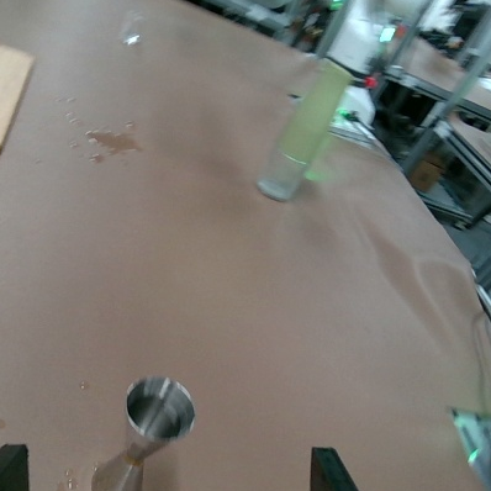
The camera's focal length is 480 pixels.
How far do the fingertips need to slide left or right to match up with the steel jigger cup at (x=160, y=410)? Answer in a sentence.

In the left-right direction, the steel jigger cup at (x=160, y=410) is displaced from the claw by 18mm to the left.

How far must you still advance to be level with the steel jigger cup at (x=160, y=410)? Answer in a sentence.

Projected onto the approach axis, the distance from the fingertips to the steel jigger cup at (x=160, y=410) comes to 160mm.

